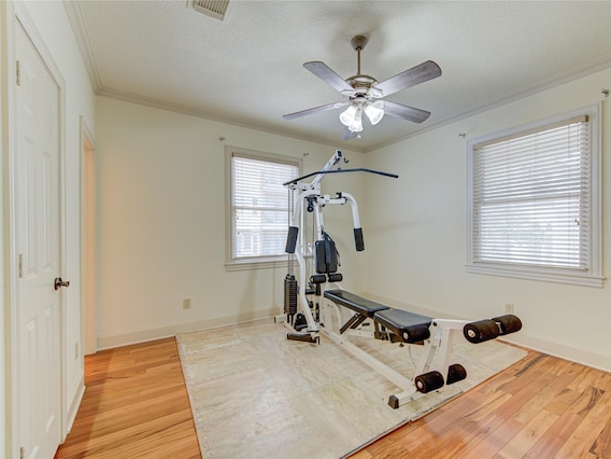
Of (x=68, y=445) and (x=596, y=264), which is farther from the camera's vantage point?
(x=596, y=264)

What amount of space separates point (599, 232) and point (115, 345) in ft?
15.2

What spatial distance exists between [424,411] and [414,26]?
2.60 meters

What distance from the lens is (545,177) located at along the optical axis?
2714 millimetres

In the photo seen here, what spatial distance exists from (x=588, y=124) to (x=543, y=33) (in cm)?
102

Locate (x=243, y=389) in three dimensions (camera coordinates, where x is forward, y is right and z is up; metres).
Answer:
(2.16, -0.46, -1.20)

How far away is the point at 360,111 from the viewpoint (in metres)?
2.19

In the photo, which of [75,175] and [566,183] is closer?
[75,175]

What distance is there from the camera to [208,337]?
3.15 m

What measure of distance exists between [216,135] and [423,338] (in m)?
3.13

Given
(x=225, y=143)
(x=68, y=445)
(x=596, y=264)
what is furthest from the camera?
(x=225, y=143)

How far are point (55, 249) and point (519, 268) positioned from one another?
12.6 feet

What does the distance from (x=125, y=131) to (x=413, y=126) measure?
11.2 ft

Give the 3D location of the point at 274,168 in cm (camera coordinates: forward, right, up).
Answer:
(400, -42, 85)

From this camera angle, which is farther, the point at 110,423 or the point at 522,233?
the point at 522,233

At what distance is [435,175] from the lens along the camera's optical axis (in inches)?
146

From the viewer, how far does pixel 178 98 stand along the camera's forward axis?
122 inches

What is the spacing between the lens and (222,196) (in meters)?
3.56

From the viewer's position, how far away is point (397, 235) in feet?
13.9

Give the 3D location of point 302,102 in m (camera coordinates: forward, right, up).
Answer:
(3.13, -0.02, 1.39)

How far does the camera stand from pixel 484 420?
1778 mm

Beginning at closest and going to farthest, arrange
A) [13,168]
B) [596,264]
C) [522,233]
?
[13,168] → [596,264] → [522,233]

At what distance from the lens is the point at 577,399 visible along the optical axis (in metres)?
1.98
